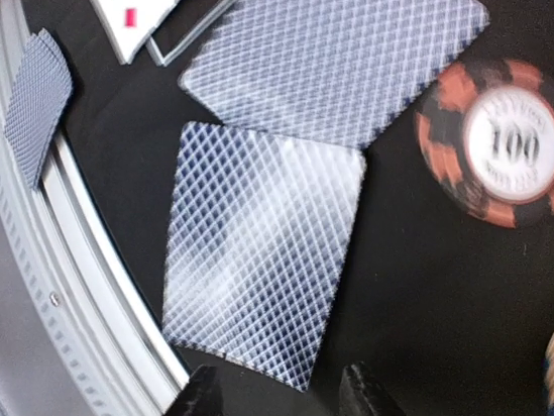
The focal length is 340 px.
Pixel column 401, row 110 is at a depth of 91 millimeters.
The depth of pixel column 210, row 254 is 121 millimeters.
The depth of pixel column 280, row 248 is 111 millimeters.
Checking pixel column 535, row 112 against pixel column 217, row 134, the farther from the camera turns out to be pixel column 217, row 134.
